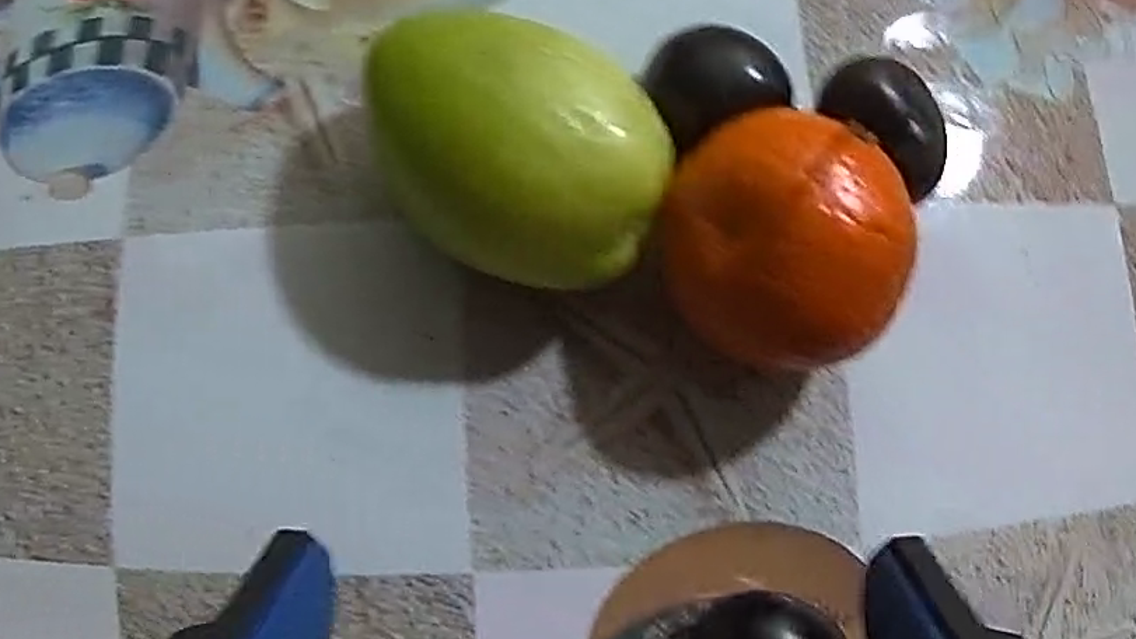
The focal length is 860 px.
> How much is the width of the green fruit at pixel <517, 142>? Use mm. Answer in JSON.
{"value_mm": 47}
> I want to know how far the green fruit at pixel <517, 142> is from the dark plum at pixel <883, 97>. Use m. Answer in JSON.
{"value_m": 0.062}
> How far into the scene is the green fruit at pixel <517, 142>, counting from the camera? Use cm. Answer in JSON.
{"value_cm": 11.7}
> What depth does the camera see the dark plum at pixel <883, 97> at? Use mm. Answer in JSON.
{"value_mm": 134}
